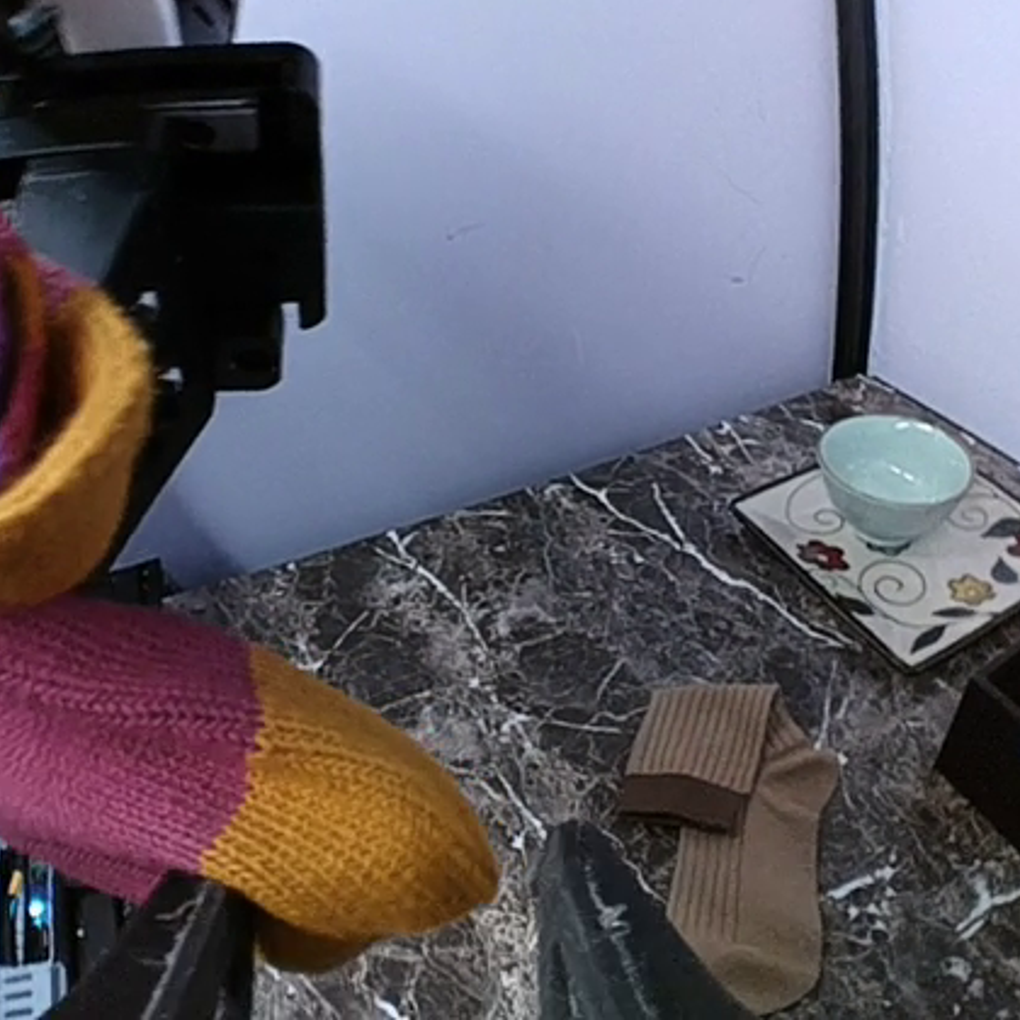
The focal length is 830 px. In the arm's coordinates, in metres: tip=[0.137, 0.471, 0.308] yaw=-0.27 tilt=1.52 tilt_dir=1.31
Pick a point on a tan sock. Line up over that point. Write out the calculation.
Tan sock: pixel (746, 885)
Where the gripper would land: (399, 860)
Gap right in the picture ≈ 0.128 m
Gap up in the picture ≈ 0.141 m (measured parallel to the ground, though from here the point appears below the landing spot)
Picture right, in the arm's axes = (cos(yaw), sin(yaw)) = (cos(-0.27), sin(-0.27)) = (0.964, -0.267)
Picture up, in the arm's axes = (-sin(yaw), cos(yaw)) = (0.267, 0.964)
Move = gap right × picture right + gap up × picture up = 0.128 × (0.964, -0.267) + 0.141 × (0.267, 0.964) = (0.161, 0.102) m
Target = tip + move = (0.137, 0.471) + (0.161, 0.102) = (0.298, 0.573) m
Length of the move = √(0.161² + 0.102²) = 0.191 m
Lined up before the move (within 0.02 m)? 0.191 ≥ 0.02, so no
